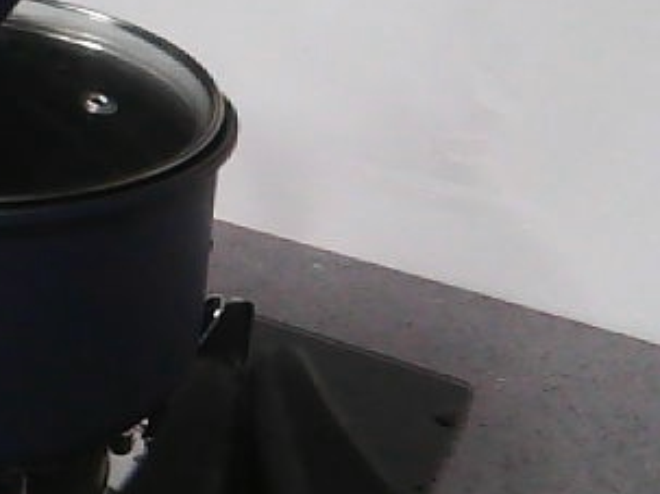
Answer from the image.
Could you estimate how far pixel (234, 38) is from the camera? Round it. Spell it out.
fifty-six centimetres
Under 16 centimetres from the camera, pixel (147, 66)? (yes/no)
no
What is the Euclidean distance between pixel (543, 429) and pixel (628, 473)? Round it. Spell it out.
four centimetres
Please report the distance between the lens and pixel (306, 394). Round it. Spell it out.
ten centimetres
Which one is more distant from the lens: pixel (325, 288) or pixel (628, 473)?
pixel (325, 288)
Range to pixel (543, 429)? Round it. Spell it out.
forty-seven centimetres
